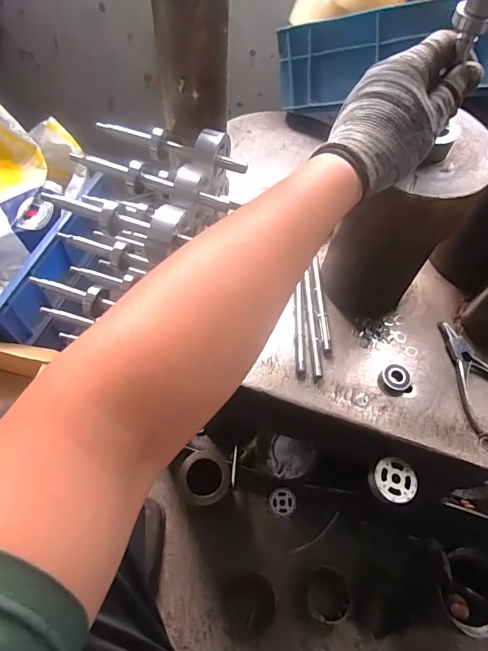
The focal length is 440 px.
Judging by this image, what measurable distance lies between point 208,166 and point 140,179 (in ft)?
0.21

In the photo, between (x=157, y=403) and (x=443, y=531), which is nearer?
(x=157, y=403)

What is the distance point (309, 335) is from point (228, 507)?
46.8cm

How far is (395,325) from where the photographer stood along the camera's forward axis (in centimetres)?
56.6

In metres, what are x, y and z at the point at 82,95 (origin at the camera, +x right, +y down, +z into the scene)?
(-0.437, -0.629, 1.179)

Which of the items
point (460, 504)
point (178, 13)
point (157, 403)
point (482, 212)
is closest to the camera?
point (157, 403)

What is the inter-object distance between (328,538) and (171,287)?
0.75 m

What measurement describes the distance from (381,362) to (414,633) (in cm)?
55.3

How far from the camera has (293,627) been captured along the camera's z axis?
30.51 inches

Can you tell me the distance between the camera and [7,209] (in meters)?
0.84

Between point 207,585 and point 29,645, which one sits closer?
point 29,645

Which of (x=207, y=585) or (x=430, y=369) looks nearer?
(x=430, y=369)

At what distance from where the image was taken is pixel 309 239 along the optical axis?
12.21 inches

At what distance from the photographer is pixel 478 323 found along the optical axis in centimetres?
55.4

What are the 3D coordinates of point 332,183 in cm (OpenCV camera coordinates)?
(6.4, -10.4, 31.4)

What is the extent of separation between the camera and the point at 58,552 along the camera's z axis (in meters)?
0.19

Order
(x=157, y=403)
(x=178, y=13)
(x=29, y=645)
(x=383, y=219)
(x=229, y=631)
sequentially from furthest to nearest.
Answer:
1. (x=229, y=631)
2. (x=383, y=219)
3. (x=178, y=13)
4. (x=157, y=403)
5. (x=29, y=645)

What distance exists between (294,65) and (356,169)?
44.0 centimetres

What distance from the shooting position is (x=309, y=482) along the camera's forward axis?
2.877ft

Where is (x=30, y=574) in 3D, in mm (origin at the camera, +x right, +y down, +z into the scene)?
(-85, 100, 182)

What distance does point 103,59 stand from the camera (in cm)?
108.0

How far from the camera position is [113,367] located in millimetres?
221

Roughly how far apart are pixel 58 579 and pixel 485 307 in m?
0.53
